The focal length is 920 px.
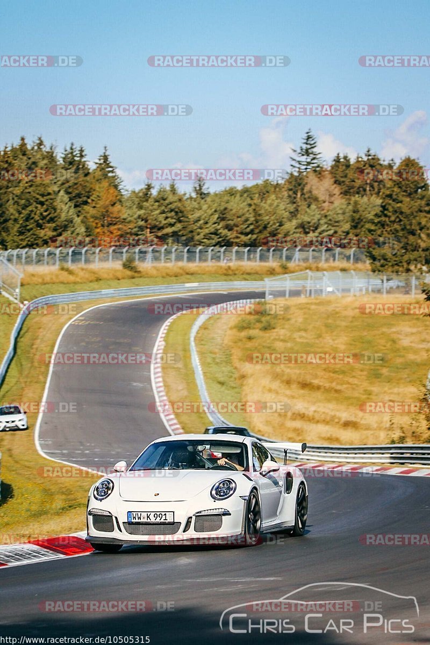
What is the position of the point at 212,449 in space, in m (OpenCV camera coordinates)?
(-0.03, 1.54, 11.10)

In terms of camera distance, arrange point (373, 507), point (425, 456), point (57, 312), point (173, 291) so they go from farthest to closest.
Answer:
1. point (173, 291)
2. point (57, 312)
3. point (425, 456)
4. point (373, 507)

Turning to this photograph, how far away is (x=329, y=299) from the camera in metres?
57.6

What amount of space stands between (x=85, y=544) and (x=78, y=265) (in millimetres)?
55163

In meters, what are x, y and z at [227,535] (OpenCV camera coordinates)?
(0.13, 2.26, 9.71)

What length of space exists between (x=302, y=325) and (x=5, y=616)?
46624 millimetres

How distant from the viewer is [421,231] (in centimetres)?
7900

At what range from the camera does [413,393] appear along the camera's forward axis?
4066cm

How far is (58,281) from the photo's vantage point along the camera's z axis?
61.5 meters

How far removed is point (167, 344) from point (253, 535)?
36.1 meters

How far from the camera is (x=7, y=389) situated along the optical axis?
120 feet

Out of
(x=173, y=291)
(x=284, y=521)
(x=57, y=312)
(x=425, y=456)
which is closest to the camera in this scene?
(x=284, y=521)

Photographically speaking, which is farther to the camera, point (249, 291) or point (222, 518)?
point (249, 291)

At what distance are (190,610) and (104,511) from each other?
3.38m

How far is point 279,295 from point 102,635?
5518 cm

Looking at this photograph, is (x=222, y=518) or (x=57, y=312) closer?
(x=222, y=518)

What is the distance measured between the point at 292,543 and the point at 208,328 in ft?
131

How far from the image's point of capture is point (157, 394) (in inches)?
1485

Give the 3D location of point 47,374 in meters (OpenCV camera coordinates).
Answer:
(-7.33, 2.26, 40.00)

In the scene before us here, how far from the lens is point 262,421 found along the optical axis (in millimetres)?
37344

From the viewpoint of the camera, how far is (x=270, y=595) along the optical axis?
719 cm

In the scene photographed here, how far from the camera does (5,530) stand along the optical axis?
46.9 ft
